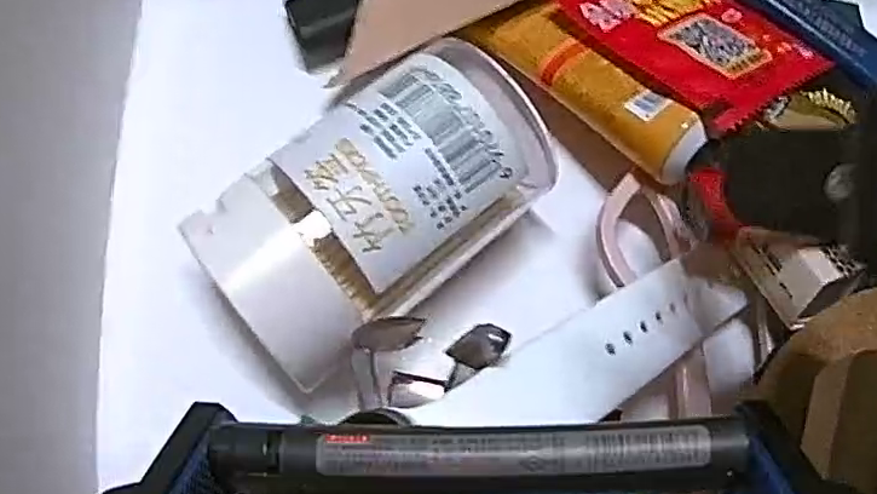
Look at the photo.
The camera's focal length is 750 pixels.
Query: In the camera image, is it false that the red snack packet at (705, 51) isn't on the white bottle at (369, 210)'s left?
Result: no
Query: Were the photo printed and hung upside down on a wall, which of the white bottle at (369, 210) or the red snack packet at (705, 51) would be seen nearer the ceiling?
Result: the white bottle
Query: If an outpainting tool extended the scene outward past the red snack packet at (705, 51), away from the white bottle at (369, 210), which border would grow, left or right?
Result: right
